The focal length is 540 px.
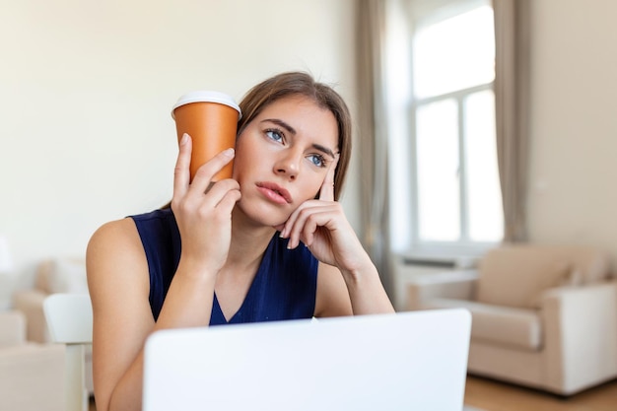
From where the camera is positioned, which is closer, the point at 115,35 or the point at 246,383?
the point at 246,383

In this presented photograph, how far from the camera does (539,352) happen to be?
3195 mm

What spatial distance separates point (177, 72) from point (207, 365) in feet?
15.5

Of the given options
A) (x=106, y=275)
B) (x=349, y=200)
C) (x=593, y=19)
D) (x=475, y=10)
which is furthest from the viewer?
(x=349, y=200)

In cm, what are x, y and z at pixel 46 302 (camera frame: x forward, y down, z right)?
(114, 20, -55)

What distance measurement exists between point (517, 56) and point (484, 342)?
2.38 m

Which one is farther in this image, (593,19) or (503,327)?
(593,19)

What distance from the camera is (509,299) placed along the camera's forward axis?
12.8ft

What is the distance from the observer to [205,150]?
820 millimetres

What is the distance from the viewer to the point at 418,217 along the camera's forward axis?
5773 mm

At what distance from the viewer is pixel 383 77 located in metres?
5.73

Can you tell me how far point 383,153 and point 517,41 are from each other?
5.81 feet

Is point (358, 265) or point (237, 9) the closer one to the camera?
point (358, 265)

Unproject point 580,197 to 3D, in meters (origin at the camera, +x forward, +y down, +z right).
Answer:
(4.10, -0.06, 2.05)

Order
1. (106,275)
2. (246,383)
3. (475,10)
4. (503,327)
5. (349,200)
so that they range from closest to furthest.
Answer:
(246,383)
(106,275)
(503,327)
(475,10)
(349,200)

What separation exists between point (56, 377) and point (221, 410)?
185 centimetres

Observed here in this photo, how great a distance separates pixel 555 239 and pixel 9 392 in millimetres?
3835

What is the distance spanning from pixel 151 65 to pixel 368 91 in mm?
2329

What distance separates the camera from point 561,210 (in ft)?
13.9

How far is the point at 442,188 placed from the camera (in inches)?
217

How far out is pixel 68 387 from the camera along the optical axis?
3.75 ft

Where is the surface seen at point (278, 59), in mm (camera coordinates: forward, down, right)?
(5523, -1488, -307)

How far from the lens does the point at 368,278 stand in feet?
3.38
